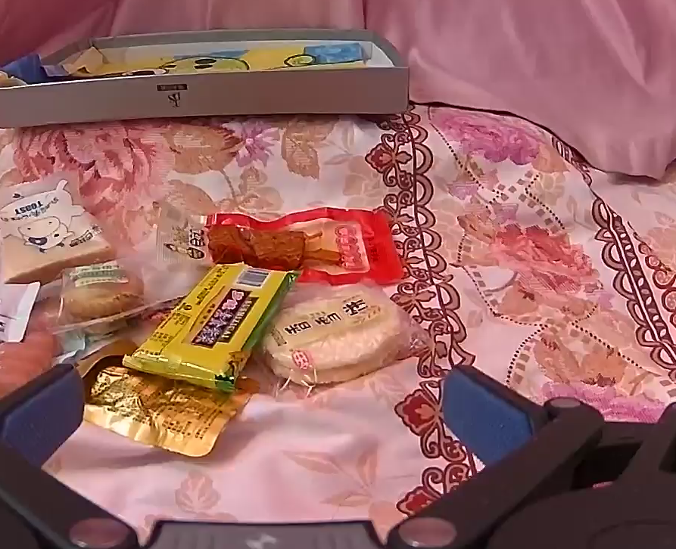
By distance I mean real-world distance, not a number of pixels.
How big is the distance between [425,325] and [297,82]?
7.88 inches

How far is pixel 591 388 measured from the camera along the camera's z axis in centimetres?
28.0

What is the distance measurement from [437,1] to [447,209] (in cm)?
32.5

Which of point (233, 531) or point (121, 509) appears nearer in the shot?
point (233, 531)

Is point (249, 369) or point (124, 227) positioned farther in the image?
point (124, 227)

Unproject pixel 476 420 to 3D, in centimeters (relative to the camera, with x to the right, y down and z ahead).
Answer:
(3.0, 3.1, 11.4)

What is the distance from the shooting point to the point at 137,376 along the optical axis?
25.2 centimetres

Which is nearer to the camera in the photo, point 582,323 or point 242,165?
point 582,323

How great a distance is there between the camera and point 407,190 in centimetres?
41.8

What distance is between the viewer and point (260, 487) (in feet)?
0.697

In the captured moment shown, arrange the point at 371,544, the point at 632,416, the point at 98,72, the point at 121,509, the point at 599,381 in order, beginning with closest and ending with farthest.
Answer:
the point at 371,544 → the point at 121,509 → the point at 632,416 → the point at 599,381 → the point at 98,72

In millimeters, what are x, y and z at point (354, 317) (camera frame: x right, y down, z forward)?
(8, 21, 281)

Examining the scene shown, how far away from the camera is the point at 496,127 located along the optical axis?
429 mm

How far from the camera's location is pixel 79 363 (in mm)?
256

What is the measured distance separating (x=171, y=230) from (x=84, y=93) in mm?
131

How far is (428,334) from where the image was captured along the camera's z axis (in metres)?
0.306

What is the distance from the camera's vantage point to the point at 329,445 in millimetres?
233

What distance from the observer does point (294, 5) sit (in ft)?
1.894

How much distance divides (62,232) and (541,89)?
508 millimetres

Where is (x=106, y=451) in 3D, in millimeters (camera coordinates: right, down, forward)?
(-98, 79, 221)

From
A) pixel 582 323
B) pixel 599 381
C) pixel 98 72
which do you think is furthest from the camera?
pixel 98 72

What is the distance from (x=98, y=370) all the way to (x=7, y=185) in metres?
0.258

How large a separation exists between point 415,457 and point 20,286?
0.773 ft
